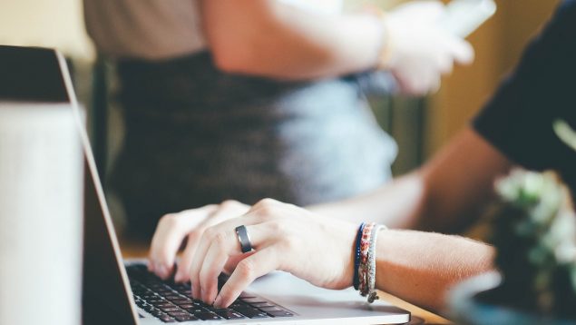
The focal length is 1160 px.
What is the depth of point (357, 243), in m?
0.926
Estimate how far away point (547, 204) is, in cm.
61.1
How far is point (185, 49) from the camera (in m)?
1.260
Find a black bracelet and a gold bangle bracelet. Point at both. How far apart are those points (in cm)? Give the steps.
Black bracelet: pixel (357, 256), depth ≈ 92.1 cm
Gold bangle bracelet: pixel (385, 44), depth ≈ 131.9 cm
Gap in the image plane ≈ 21.5 cm
Depth gap = 131.9 - 92.1 = 39.8 cm
Distance = sqrt(gap in the image plane^2 + depth gap^2) = sqrt(21.5^2 + 39.8^2) = 45.2 cm
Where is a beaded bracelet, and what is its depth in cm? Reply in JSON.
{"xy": [368, 260], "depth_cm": 91.7}
